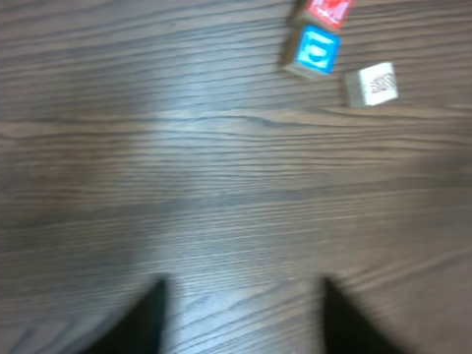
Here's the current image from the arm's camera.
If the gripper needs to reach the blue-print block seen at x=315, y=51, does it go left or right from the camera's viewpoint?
right
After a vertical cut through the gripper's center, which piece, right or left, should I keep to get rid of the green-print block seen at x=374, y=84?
left
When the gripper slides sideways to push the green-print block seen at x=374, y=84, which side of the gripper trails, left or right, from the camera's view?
left
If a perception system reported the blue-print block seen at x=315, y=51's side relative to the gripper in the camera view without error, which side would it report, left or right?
right
